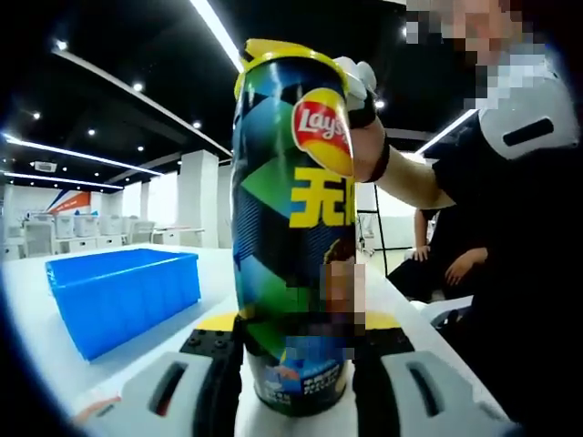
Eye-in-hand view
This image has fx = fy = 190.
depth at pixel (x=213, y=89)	231.7 cm
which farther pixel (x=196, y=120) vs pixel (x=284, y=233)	Pixel (x=196, y=120)
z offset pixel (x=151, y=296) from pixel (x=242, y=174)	8.5 cm
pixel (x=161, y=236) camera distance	236.2 cm
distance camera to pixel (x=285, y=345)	7.2 cm
